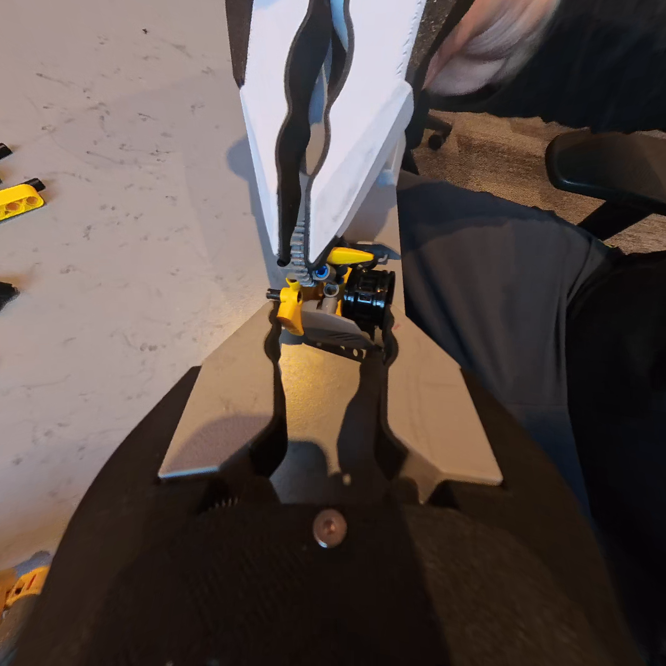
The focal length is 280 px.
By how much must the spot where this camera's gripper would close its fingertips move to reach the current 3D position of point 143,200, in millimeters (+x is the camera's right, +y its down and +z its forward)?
(-105, -59, 3)

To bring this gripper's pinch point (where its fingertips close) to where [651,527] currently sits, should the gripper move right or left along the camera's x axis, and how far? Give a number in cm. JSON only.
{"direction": "right", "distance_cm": 24.8}

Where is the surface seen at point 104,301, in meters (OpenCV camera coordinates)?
(-0.113, -0.015, 0.138)

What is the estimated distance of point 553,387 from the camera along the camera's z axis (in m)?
0.272

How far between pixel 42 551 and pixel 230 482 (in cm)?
11.3

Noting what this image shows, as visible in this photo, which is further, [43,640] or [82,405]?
[82,405]

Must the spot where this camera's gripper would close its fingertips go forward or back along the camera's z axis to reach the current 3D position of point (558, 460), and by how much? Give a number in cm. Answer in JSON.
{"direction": "forward", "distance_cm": 10.3}

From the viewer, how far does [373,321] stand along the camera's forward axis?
0.443 ft

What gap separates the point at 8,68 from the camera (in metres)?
0.160

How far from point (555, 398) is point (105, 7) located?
466 mm

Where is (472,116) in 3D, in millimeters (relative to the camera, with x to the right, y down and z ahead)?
(620, -967, 1245)

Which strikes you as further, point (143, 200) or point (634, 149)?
point (634, 149)

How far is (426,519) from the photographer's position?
0.051m

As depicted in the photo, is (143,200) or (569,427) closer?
(143,200)

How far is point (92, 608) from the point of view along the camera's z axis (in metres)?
0.044

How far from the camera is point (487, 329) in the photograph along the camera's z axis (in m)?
0.288

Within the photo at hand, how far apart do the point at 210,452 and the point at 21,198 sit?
168mm

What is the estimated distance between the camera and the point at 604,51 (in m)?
0.169

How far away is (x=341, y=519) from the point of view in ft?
0.169

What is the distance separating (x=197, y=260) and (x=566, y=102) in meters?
0.271

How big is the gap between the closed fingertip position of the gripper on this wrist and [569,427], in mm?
266

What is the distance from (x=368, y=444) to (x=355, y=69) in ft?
0.500

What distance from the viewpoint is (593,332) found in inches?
10.61

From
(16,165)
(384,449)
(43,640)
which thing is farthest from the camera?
(16,165)

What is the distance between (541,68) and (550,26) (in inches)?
0.87

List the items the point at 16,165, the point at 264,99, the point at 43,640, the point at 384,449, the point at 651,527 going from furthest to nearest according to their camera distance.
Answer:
the point at 651,527
the point at 16,165
the point at 264,99
the point at 384,449
the point at 43,640

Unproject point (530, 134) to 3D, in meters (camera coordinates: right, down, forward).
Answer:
(0.911, -0.914, 1.288)
